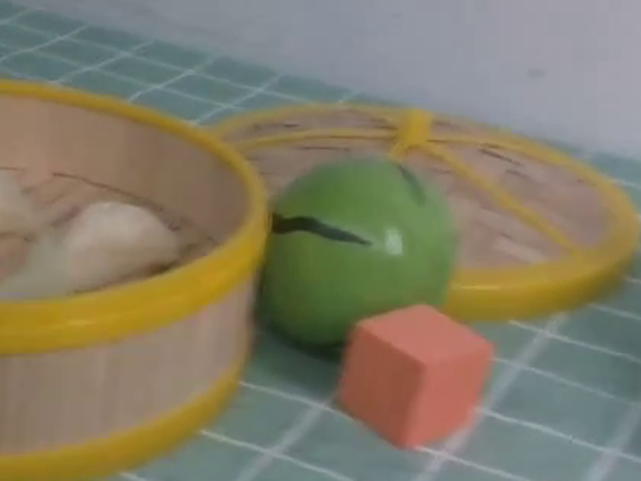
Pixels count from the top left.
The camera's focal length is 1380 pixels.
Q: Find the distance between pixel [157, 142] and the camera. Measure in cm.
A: roughly 58.3 cm
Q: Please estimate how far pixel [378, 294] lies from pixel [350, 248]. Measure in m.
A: roughly 0.020 m
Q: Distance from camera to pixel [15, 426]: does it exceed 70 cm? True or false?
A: false
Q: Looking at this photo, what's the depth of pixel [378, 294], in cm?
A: roughly 51.8 cm
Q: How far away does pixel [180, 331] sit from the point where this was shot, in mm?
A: roughly 455 mm
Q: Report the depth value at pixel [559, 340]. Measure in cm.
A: roughly 59.4 cm
